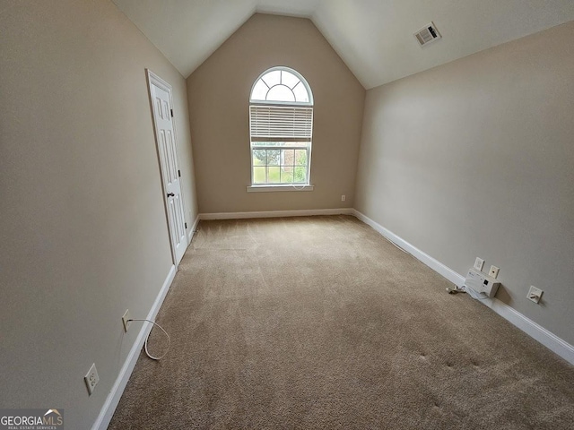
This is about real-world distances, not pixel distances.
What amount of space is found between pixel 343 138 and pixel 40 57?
395 cm

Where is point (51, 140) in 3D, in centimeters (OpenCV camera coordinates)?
(-95, -30, 100)

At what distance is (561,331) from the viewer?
1718mm

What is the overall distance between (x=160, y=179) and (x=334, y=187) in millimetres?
3029

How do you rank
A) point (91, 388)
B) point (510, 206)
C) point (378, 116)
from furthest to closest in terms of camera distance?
point (378, 116)
point (510, 206)
point (91, 388)

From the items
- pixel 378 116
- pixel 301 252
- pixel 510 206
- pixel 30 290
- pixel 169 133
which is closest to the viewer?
pixel 30 290

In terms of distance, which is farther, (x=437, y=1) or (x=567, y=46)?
(x=437, y=1)

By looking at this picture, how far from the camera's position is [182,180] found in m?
3.20

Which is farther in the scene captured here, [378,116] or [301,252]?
[378,116]

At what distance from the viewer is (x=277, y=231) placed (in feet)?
12.7

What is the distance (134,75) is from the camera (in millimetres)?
1825

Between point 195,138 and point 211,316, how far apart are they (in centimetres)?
285

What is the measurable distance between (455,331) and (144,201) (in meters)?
2.65

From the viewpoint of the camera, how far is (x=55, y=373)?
3.13 ft

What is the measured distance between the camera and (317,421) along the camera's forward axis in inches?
51.4

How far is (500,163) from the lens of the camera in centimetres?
208

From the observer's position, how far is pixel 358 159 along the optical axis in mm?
4473

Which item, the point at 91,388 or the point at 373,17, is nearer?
the point at 91,388

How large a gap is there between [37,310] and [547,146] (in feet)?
9.81

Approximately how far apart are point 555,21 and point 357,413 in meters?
2.76

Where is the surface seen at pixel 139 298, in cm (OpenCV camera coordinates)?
(-105, 60, 177)

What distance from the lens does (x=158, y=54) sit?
2375mm

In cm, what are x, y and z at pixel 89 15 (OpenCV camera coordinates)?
(-103, -104, 129)
